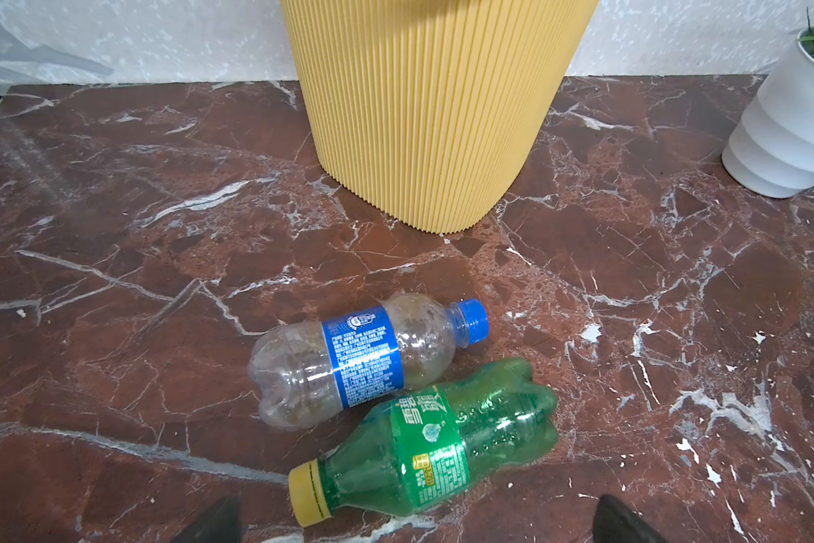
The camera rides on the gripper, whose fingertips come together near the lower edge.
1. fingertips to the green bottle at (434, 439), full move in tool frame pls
right: 0.011 m, down: 0.053 m, forward: 0.081 m
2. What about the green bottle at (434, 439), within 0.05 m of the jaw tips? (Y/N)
N
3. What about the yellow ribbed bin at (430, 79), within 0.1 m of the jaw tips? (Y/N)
N
